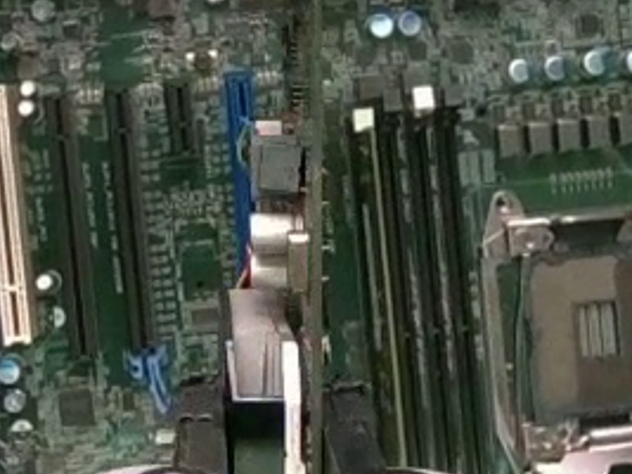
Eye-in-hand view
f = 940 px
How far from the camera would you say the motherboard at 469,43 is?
32.3 cm.

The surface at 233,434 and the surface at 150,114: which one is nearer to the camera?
The surface at 233,434.

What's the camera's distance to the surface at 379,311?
32.9 cm.

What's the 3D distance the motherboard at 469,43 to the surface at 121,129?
12.3 cm.

